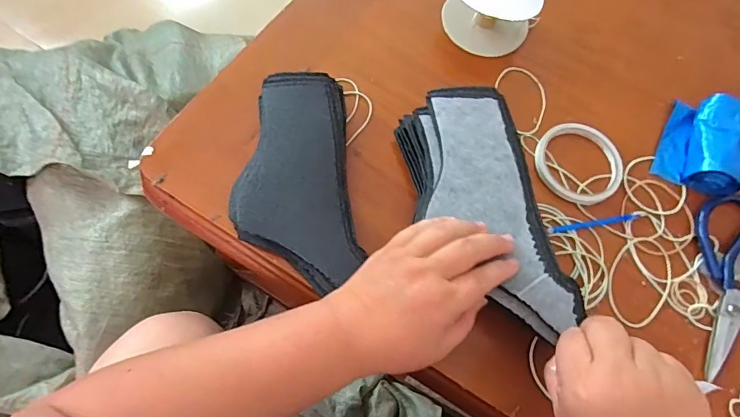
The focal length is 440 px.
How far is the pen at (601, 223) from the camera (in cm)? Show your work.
Edges: (548, 231), (643, 214)
True size across the view ≈ 9.7 cm
Apparent size = √((643 − 548)² + (231 − 214)²) = 97 px
Distance = focal length × true size ÷ apparent size = 440 × 9.7 ÷ 97 = 44.0 cm
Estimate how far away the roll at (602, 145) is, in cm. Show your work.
Edges: (534, 164), (623, 164)
True size across the view ≈ 9.2 cm
Apparent size = 623 − 534 = 89 px
Distance = focal length × true size ÷ apparent size = 440 × 9.2 ÷ 89 = 45.5 cm
